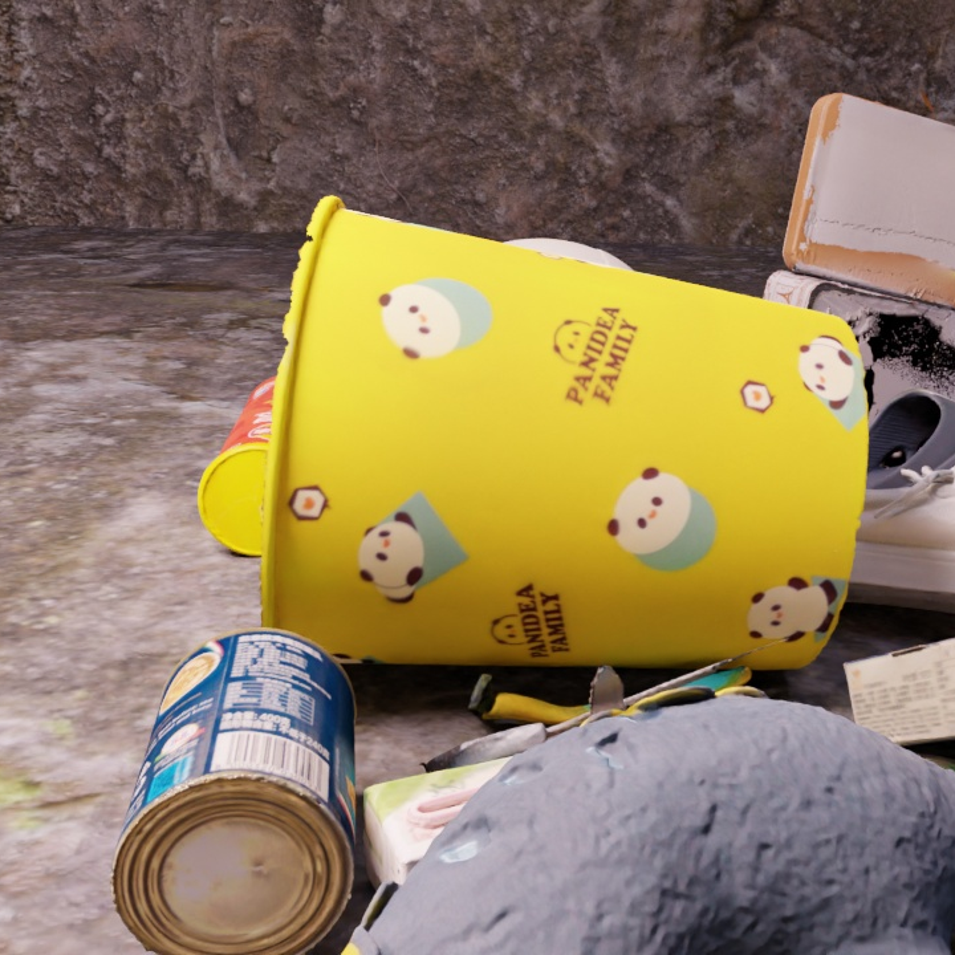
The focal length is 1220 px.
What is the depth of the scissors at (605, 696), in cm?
46.8
